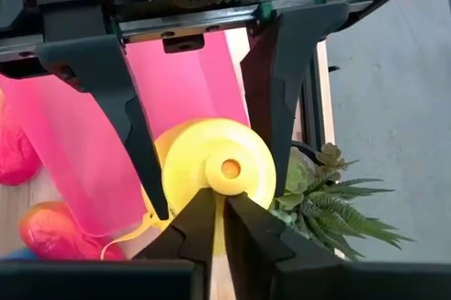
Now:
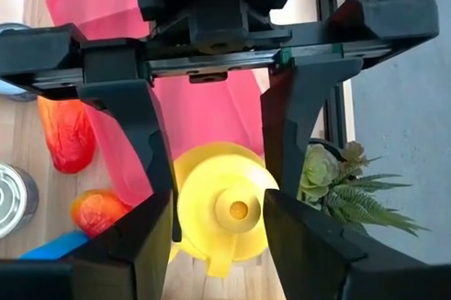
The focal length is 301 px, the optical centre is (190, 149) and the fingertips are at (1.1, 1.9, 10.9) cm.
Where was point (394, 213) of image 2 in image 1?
[375, 222]
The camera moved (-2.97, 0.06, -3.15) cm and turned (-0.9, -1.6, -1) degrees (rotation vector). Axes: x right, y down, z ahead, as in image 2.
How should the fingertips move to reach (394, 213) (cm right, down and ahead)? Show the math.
Match in image 1: (375, 222)
Lens distortion: small
Without the rotation = (375, 222) rotated by (0.9, 1.6, 1) degrees = (385, 222)
Disparity in x = 385 - 394 = -9 px, too small to triangulate
Depth: about 27.9 cm
Right of the camera: about 19.1 cm
Down from the camera: about 6.0 cm
From the fingertips = (right, down, depth) - fingertips = (19.1, 6.0, 27.9) - (1.1, 1.9, 10.9) = (18.0, 4.1, 17.0) cm
Would the fingertips close on that exact spot? no
